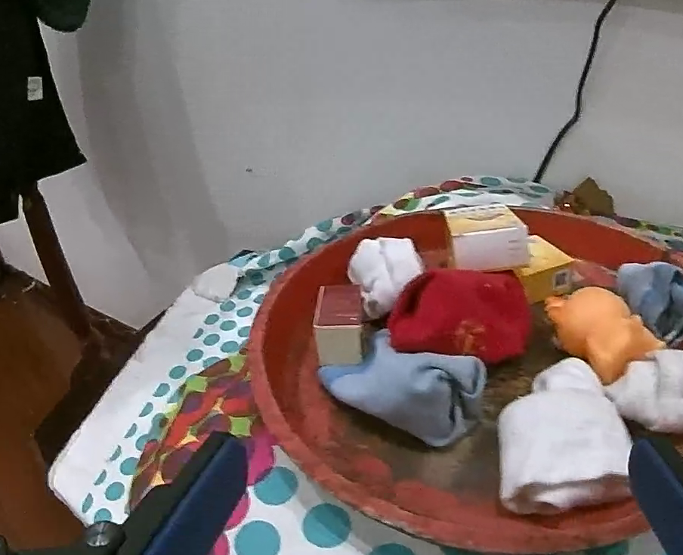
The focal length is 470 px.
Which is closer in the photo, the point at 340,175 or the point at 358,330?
the point at 358,330

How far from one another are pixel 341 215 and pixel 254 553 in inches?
21.27

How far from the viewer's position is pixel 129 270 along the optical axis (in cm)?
114.8

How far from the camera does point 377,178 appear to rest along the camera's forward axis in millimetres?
619

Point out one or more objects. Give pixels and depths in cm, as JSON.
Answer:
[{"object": "orange toy", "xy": [604, 333], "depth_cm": 23.4}, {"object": "round red tray", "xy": [292, 439], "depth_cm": 20.4}]

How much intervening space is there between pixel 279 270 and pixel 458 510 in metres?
0.523

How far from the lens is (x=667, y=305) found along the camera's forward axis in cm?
24.9

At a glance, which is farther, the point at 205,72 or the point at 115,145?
the point at 115,145

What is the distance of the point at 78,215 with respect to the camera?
1195 mm

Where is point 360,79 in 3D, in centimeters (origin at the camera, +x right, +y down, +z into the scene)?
(1.5, -25.4, 55.9)

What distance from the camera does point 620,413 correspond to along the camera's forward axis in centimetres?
20.4

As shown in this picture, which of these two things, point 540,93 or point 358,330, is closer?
point 358,330

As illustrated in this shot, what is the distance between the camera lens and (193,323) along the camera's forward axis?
0.638 m

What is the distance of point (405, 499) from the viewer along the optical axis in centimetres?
20.8

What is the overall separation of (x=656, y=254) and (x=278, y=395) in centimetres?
30.7

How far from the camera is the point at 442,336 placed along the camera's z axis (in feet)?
0.784

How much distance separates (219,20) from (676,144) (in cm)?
65.1

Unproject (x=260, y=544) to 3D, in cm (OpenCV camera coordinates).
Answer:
(-4.5, 12.6, 19.7)
